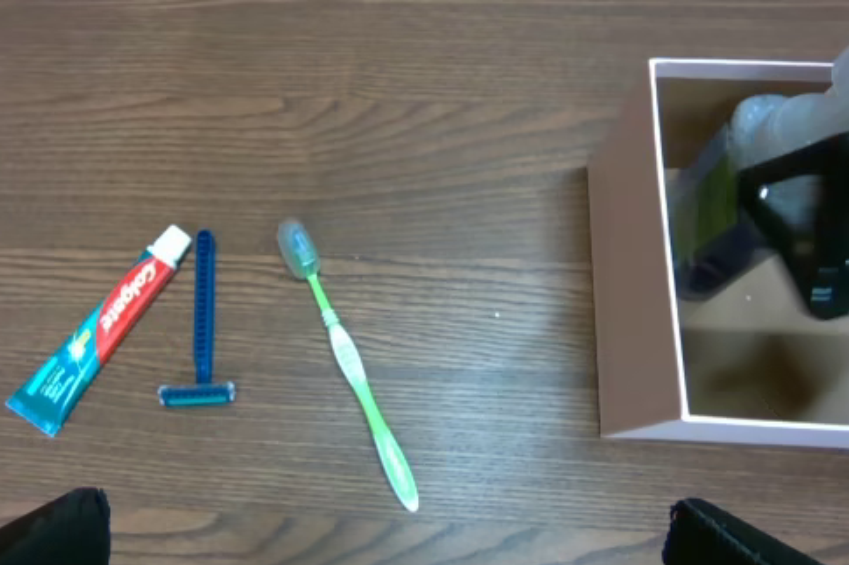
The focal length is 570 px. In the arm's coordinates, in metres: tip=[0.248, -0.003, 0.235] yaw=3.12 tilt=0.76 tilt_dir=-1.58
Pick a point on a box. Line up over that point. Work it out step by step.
Box: at (723, 368)
Where the gripper would land: (390, 499)
Error right in the picture ≈ 0.204 m
Error up in the picture ≈ 0.078 m
Picture right, in the arm's axes = (cos(yaw), sin(yaw)) = (cos(3.12), sin(3.12)) = (-1.000, 0.022)
Picture up, in the arm's axes = (-sin(yaw), cos(yaw)) = (-0.022, -1.000)
Move = error right × picture right + error up × picture up = 0.204 × (-1.000, 0.022) + 0.078 × (-0.022, -1.000) = (-0.206, -0.074) m
Goal = tip + move = (0.248, -0.003) + (-0.206, -0.074) = (0.042, -0.077) m
Length of the move = √((-0.206)² + (-0.074)²) = 0.219 m
Already lined up (within 0.02 m)? 0.219 ≥ 0.02, so no
